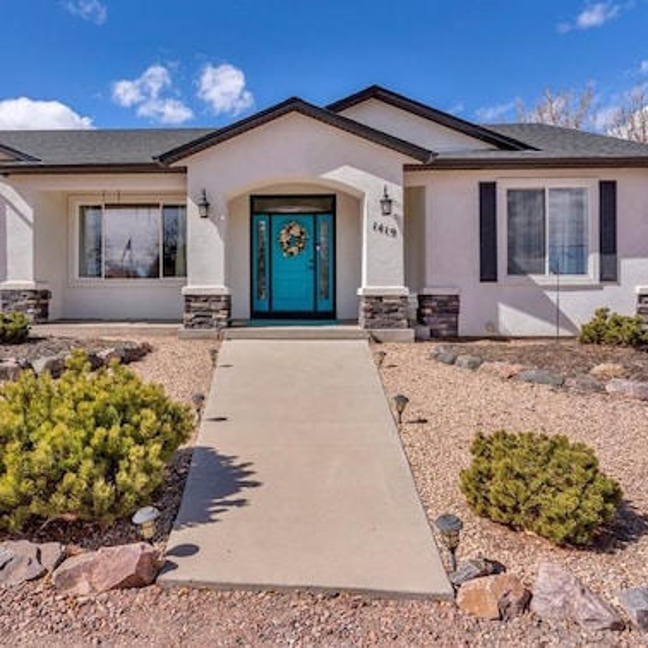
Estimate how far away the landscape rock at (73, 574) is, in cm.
267.4
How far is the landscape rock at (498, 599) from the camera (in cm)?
254.5
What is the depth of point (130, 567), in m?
2.717
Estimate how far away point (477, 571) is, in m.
2.758
